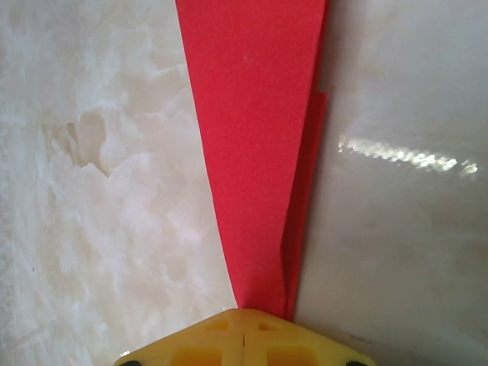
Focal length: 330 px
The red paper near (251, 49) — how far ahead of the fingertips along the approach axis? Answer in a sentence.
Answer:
Looking down the gripper's axis, the fingertips are behind the red paper near (251, 49) by 0.6 inches.
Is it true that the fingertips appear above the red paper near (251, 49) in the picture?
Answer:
No.
